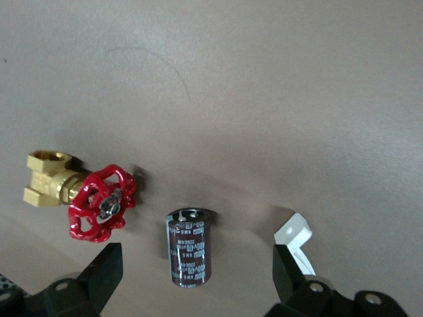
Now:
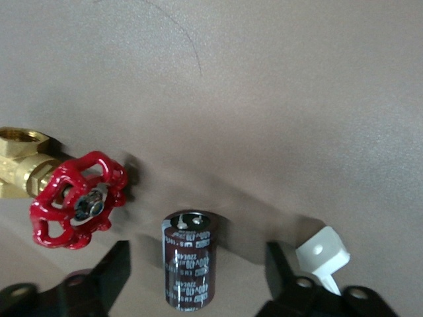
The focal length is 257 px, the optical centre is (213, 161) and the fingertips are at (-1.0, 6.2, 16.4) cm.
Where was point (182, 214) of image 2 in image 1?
[181, 211]
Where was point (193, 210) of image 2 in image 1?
[190, 208]
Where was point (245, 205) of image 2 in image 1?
[231, 201]
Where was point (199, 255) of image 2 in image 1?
[196, 240]
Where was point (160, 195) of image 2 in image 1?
[163, 197]
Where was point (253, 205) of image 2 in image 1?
[237, 201]
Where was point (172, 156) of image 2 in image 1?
[171, 166]
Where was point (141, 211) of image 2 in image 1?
[148, 210]
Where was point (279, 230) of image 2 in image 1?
[259, 219]
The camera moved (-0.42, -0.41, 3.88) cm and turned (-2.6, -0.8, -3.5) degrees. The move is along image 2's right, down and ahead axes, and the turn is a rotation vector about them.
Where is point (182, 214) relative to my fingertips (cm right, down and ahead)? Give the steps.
Match in image 1: (181, 211)
Lens distortion: small
Without the rotation = (181, 211) rotated by (2.6, 0.8, 3.5) degrees = (182, 197)
Shift in y = 197 - 214 = -17 px
Pixels from centre = 197 - 161 = 36 px
Depth = (focal length * move down - pixels from centre * move ahead) / shift = (257 * (-0.41) - 36 * 3.88) / (-17) = (-105.37 - 139.68) / (-17) = -245.05 / (-17) = 14.4 cm
Right of the camera = (x - centre x) * depth / focal length = (182 - 213) * 14.4 / 257 = -1.7 cm
Down from the camera = (y - centre y) * depth / focal length = (214 - 161) * 14.4 / 257 = 3.0 cm
From the fingertips = (right, down, depth) - fingertips = (-1.7, 3.0, 14.4) - (-1.0, 6.2, 16.4) = (-0.7, -3.2, -2.0) cm
Between the fingers? no
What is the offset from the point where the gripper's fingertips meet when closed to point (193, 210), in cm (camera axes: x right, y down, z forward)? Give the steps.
Match in image 1: (190, 208)
Lens distortion: small
Without the rotation = (190, 208) rotated by (2.6, 0.8, 3.5) degrees = (191, 195)
Shift in y = 195 - 210 = -15 px
Pixels from centre = 195 - 161 = 34 px
Depth = (focal length * move down - pixels from centre * move ahead) / shift = (257 * (-0.41) - 34 * 3.88) / (-15) = (-105.37 - 131.92) / (-15) = -237.29 / (-15) = 15.8 cm
Right of the camera = (x - centre x) * depth / focal length = (193 - 213) * 15.8 / 257 = -1.2 cm
Down from the camera = (y - centre y) * depth / focal length = (210 - 161) * 15.8 / 257 = 3.0 cm
From the fingertips = (right, down, depth) - fingertips = (-1.2, 3.0, 15.8) - (-1.0, 6.2, 16.4) = (-0.2, -3.2, -0.6) cm
Between the fingers? no
